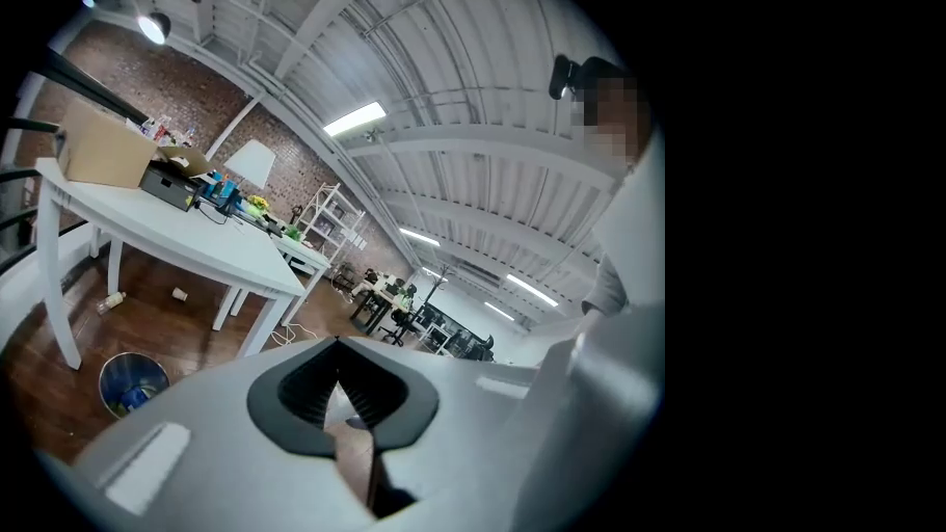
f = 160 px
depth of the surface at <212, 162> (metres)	2.1
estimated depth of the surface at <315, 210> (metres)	3.5
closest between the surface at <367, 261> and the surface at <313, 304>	surface at <313, 304>
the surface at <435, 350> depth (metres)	4.2
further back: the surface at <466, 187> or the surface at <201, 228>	surface at <466, 187>
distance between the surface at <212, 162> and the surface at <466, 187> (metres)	4.3
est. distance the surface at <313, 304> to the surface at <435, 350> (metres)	4.7
